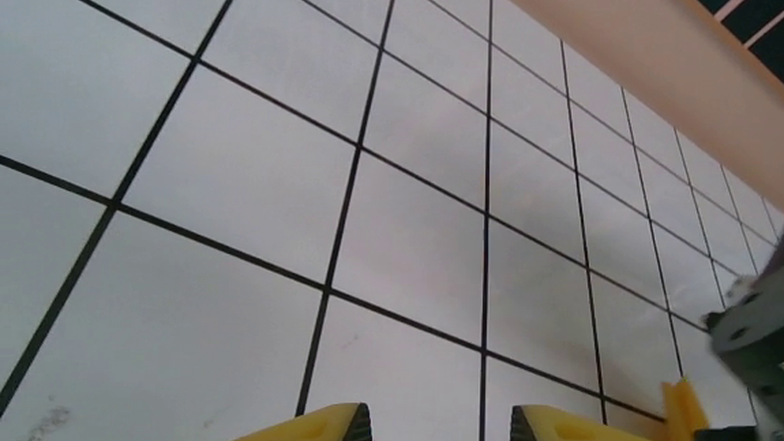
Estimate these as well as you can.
Query: Left or right: where is the black grid at (113,205) relative to the jaws?
Result: left
Query: Tell me the distance from the camera to the black grid at (113,205). I need it in inches.
Result: about 8.8 inches
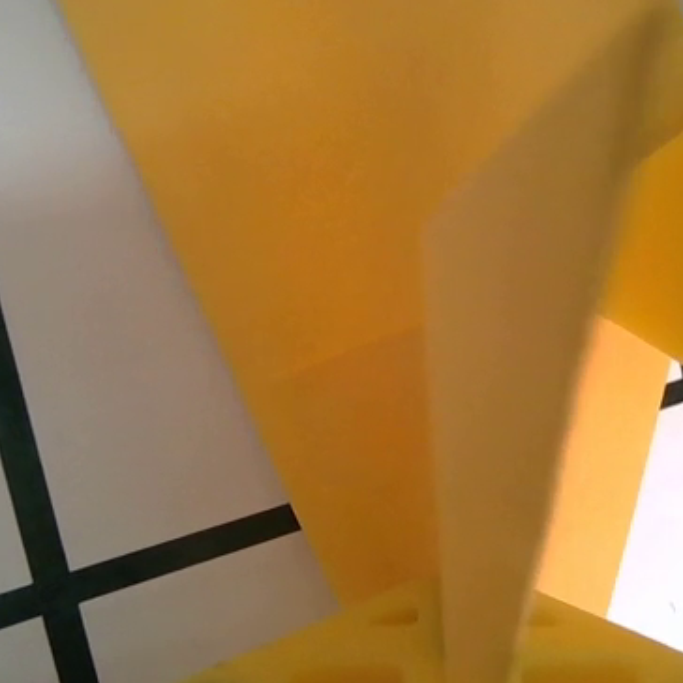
Query: Left or right: where is the black grid at (59,590) relative to the jaws?
Result: left
Query: Tell me the distance from the camera to the black grid at (59,590). I need it in inches.
Result: about 3.4 inches
